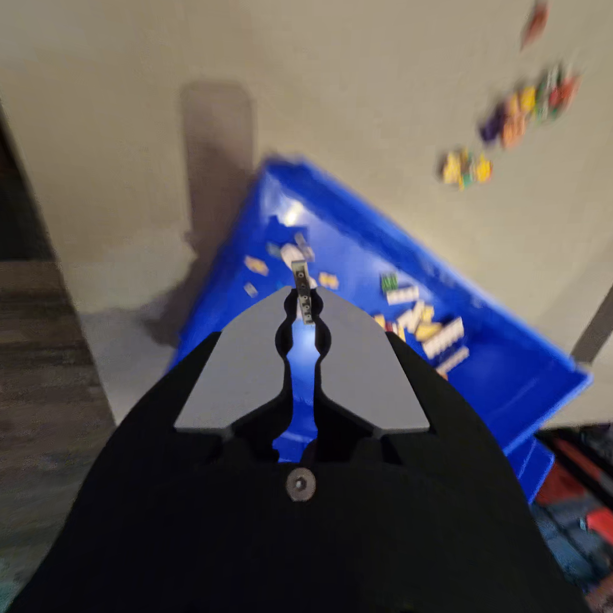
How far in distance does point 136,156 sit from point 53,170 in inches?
2.25

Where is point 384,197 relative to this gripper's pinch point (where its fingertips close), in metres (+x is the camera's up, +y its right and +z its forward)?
(0.086, 0.069, 0.078)

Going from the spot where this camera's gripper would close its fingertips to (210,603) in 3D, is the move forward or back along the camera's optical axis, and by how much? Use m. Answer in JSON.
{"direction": "back", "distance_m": 0.107}

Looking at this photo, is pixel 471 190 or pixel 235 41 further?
pixel 471 190

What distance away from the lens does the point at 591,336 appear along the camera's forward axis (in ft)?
1.104

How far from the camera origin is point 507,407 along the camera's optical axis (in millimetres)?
246

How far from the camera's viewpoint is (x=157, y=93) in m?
0.171

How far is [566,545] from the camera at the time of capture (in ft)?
9.198

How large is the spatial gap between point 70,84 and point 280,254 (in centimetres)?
17.1

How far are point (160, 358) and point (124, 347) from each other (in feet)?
0.108

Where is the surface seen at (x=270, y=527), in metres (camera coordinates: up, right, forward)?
(-0.038, -0.006, 0.044)

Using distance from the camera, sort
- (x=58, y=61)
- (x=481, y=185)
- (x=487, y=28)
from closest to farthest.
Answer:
(x=58, y=61)
(x=487, y=28)
(x=481, y=185)

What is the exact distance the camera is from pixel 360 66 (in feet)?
0.594

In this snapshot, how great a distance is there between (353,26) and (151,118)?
0.149 metres

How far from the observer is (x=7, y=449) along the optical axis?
130.2 cm

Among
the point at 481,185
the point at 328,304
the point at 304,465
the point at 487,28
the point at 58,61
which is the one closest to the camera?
the point at 304,465

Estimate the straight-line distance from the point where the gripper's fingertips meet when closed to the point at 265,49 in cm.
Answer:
16.5

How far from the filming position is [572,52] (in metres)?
0.196

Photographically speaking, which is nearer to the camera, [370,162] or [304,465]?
[304,465]

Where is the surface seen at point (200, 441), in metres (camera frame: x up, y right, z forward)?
(-0.032, -0.025, 0.061)

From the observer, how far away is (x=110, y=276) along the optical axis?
0.216 meters

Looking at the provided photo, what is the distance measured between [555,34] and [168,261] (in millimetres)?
343

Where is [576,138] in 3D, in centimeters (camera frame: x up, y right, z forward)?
(14.7, 23.6, 22.5)

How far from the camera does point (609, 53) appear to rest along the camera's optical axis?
0.656ft

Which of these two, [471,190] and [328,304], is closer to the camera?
[328,304]

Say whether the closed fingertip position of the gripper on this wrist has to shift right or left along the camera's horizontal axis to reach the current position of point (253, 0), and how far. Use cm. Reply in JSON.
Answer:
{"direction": "left", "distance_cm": 3.2}

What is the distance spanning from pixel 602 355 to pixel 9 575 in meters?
3.309
